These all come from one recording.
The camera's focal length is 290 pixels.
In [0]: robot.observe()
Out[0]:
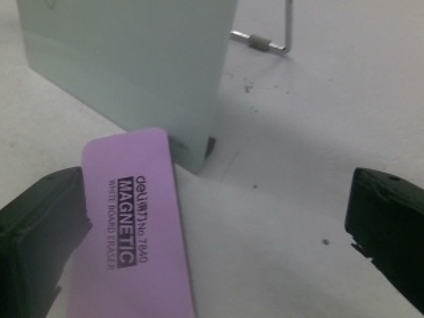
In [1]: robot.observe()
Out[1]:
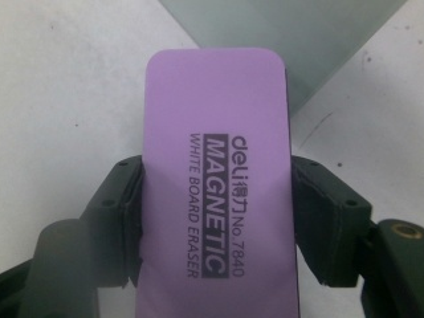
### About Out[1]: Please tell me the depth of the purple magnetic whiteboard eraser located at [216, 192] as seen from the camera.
8.9 cm.

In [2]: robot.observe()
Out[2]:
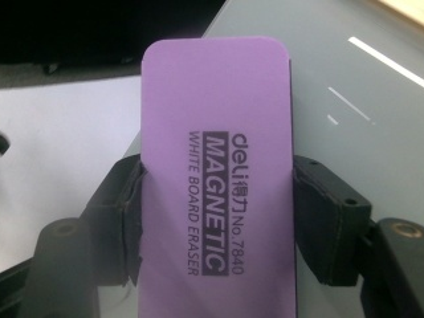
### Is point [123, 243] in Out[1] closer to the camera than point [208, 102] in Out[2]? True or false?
True.

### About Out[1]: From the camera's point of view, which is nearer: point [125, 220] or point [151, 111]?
Point [125, 220].

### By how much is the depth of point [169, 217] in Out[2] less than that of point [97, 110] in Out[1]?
6.2 cm.

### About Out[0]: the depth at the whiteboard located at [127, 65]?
17.9 cm.

